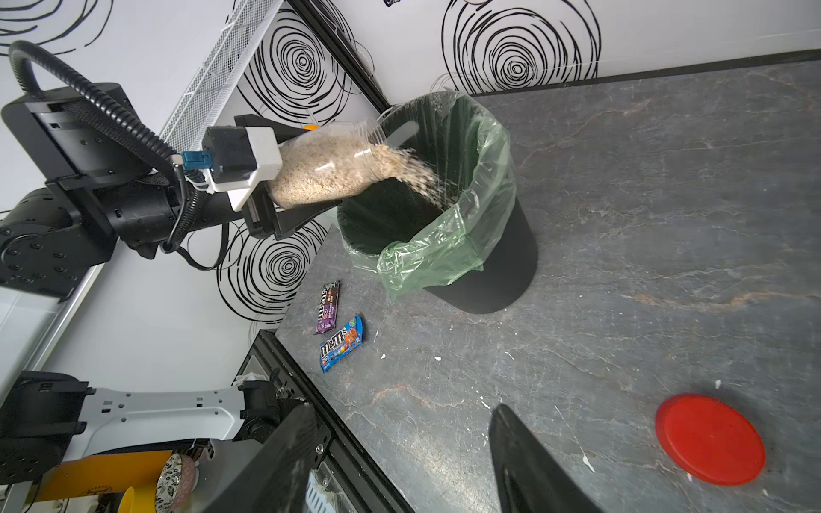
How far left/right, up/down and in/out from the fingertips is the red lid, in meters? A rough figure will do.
0.28 m right, then 0.17 m down, then 0.10 m forward.

